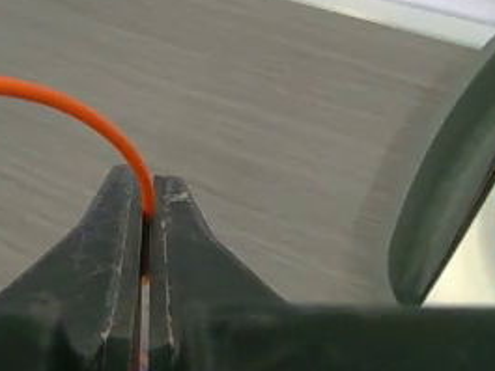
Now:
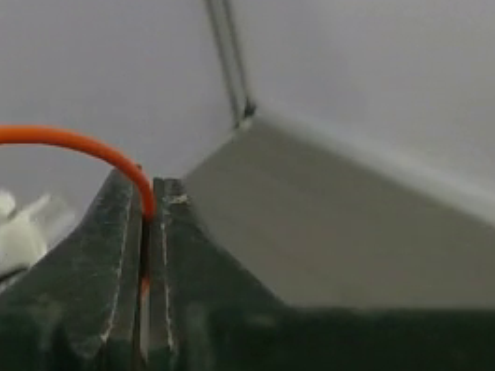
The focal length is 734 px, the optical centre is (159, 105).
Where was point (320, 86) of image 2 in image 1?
out of view
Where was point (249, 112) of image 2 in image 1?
out of view
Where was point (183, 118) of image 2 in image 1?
out of view
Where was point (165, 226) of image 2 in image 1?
on the gripper
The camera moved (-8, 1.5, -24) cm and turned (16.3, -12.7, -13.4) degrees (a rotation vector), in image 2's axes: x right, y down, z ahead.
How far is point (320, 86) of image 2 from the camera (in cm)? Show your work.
Same point in image 1: out of view, so can't triangulate
Depth ≈ 94.2 cm
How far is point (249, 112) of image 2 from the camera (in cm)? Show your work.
Same point in image 1: out of view, so can't triangulate
Depth ≈ 107.9 cm
